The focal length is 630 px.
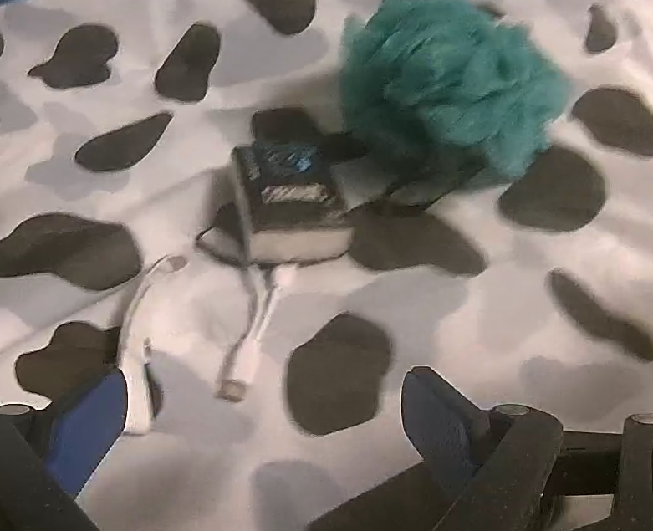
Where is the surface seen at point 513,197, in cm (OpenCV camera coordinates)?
(10.8, -3.8, 34.5)

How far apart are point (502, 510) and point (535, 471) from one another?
1.1 cm

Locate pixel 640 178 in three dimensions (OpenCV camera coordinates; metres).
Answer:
(0.195, -0.051, 0.348)

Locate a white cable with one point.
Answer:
[251,339]

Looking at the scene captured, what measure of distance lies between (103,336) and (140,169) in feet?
0.37

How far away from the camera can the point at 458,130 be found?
0.30 m

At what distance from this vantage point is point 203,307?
28.8 cm

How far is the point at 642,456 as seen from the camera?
0.08 metres

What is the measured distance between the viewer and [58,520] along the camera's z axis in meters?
0.07

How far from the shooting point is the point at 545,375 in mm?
267

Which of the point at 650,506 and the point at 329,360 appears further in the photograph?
the point at 329,360

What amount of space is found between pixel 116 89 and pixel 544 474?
1.272 ft

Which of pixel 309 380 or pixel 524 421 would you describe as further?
pixel 309 380

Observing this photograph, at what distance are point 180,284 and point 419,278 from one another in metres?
0.12

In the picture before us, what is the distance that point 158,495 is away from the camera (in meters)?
0.22

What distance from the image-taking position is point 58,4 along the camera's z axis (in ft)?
1.40

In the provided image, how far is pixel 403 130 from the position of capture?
0.32m

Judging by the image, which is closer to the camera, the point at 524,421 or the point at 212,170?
the point at 524,421
